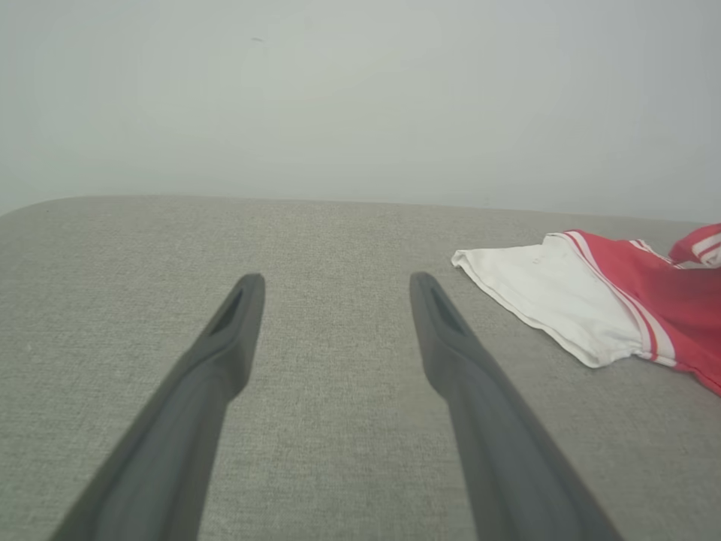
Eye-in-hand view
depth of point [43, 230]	34.9 centimetres
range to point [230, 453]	18.2 centimetres
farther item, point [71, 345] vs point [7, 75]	point [7, 75]
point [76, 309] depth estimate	25.3 centimetres
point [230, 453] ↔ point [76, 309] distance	16.8 centimetres
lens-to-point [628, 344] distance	25.2 centimetres
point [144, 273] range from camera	28.9 centimetres
